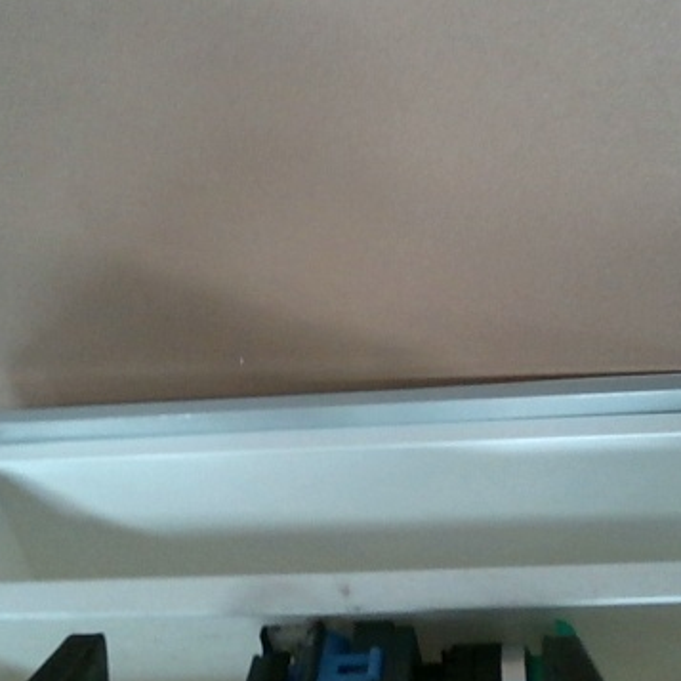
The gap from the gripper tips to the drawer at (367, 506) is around 86 mm.
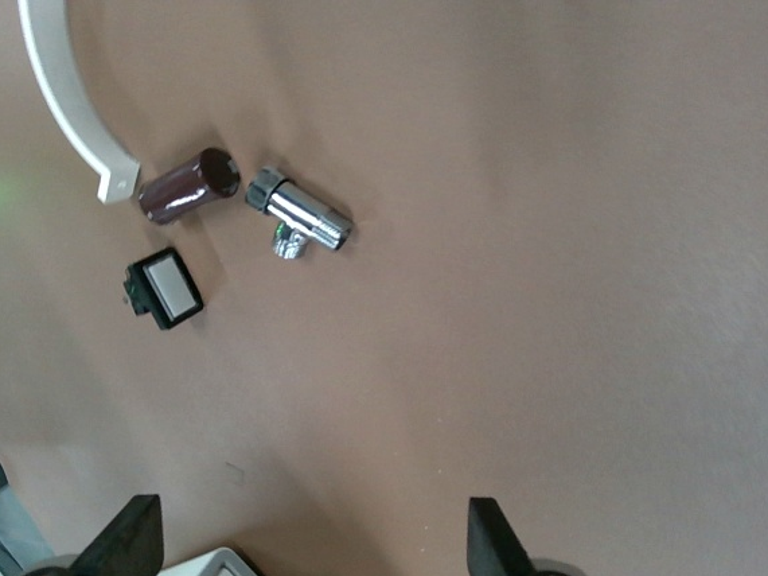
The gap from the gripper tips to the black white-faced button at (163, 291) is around 237 mm.
